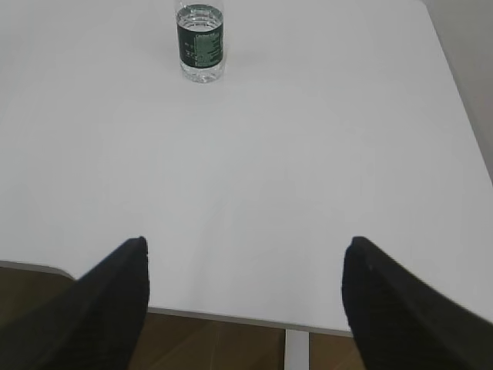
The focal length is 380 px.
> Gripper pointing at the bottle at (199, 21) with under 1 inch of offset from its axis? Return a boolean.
False
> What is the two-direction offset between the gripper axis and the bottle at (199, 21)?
Left: 0.045 m, up: 0.049 m
